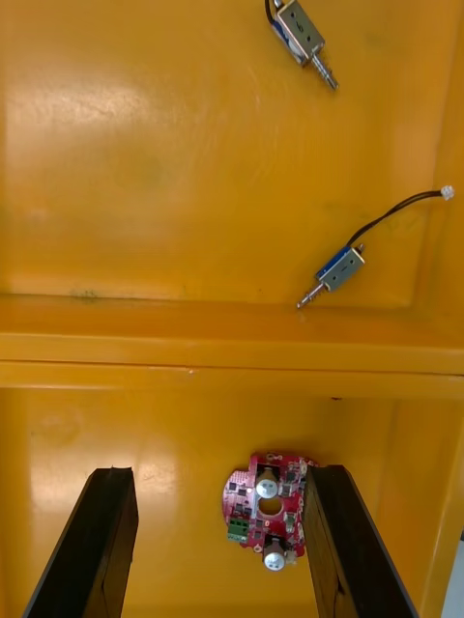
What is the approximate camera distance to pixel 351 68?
23.1 cm

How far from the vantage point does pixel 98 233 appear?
0.812 ft

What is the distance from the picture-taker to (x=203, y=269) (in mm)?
256

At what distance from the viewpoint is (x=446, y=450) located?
0.232 meters

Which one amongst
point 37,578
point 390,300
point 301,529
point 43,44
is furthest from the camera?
point 37,578

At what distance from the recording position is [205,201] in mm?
246

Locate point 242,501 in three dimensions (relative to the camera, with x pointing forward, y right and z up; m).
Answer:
(0.292, 0.015, -0.157)

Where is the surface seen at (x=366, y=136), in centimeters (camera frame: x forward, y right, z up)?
(24.1, 9.2, 10.4)

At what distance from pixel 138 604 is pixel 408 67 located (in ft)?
1.492

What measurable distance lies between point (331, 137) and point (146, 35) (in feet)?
0.417

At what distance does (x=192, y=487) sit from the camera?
0.295 m

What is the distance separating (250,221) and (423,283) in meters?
0.126

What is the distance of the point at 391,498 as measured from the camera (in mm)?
291

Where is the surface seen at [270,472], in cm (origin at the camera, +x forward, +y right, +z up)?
(27.6, 3.5, -12.6)

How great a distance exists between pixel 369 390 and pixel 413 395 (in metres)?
0.025

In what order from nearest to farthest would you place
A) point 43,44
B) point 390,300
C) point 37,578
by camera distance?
point 43,44 → point 390,300 → point 37,578

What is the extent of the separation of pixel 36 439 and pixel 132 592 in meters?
0.161

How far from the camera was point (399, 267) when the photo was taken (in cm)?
26.2

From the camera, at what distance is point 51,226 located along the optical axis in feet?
0.805

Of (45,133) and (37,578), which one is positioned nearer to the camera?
(45,133)

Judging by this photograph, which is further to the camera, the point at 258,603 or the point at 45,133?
the point at 258,603

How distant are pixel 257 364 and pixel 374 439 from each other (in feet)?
0.500

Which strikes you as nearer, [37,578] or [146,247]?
[146,247]
